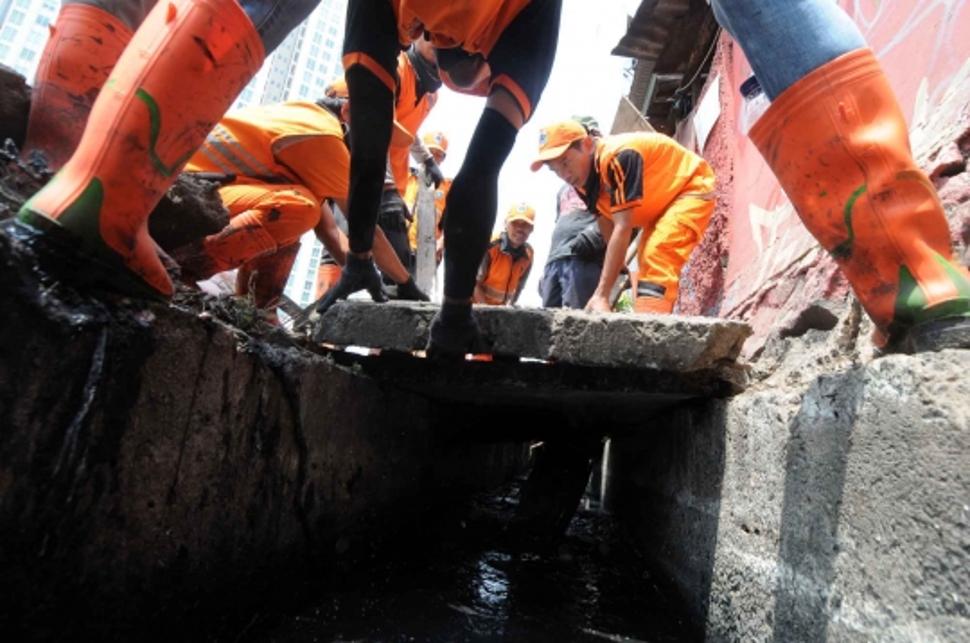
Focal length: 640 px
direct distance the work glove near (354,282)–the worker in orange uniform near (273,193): 2.9 feet
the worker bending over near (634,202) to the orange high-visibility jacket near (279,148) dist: 5.3 feet
